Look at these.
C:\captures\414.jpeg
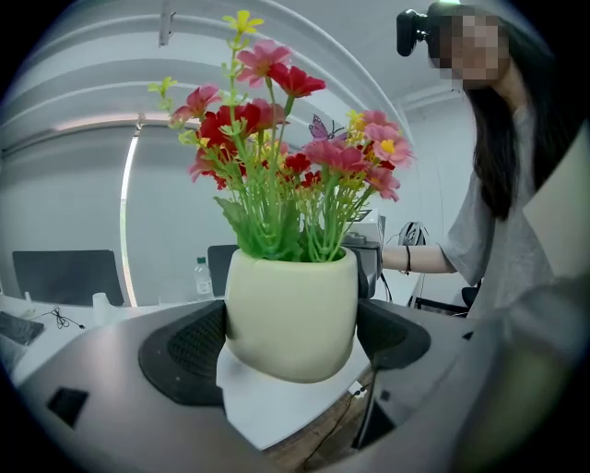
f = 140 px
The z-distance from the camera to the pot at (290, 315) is six centimetres.
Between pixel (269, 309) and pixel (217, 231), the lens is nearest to pixel (269, 309).
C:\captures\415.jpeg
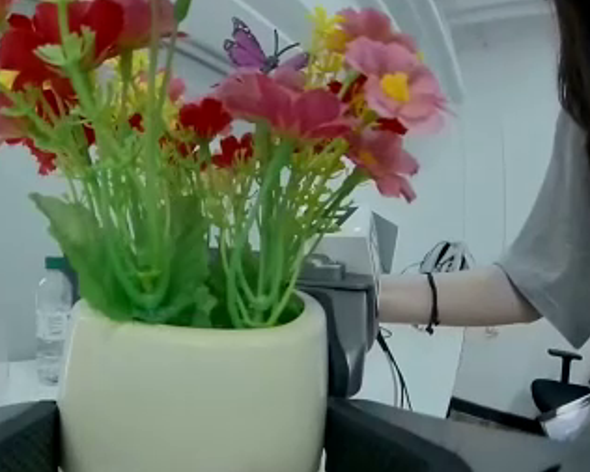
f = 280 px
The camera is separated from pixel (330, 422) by ten centimetres.
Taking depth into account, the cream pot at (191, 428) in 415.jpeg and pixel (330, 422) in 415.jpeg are six centimetres apart.
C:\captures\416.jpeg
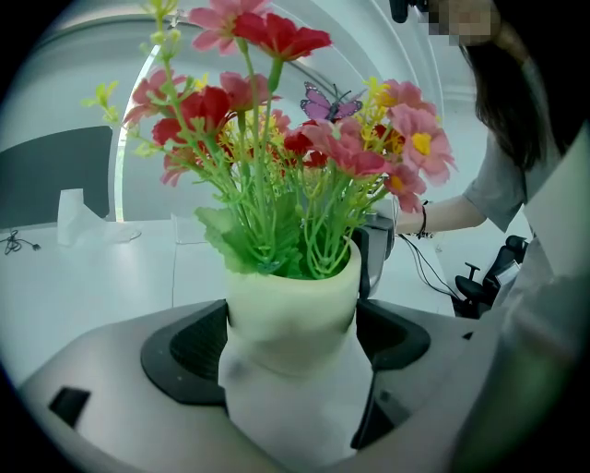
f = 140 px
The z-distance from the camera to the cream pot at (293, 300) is six centimetres.
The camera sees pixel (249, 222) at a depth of seven centimetres.
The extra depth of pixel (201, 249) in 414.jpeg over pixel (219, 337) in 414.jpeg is sixty-six centimetres.
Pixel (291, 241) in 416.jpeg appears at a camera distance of seven centimetres.
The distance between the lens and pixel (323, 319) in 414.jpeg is six centimetres.
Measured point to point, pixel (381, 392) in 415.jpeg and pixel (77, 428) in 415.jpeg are sixty centimetres apart.
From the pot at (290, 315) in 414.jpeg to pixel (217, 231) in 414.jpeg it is eighty-seven centimetres.
